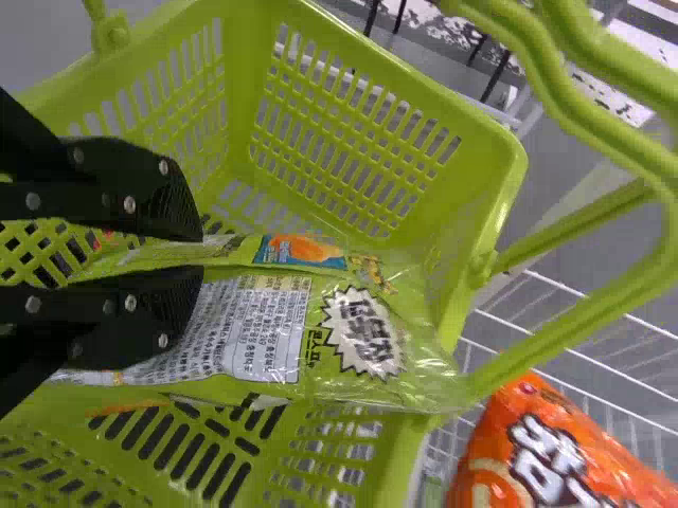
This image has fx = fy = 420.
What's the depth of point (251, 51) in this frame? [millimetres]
314
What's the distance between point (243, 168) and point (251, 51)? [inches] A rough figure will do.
5
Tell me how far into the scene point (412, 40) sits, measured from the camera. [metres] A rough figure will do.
1.90
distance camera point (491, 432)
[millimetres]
312
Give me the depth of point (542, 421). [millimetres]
312
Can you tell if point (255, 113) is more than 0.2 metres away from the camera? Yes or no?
Yes
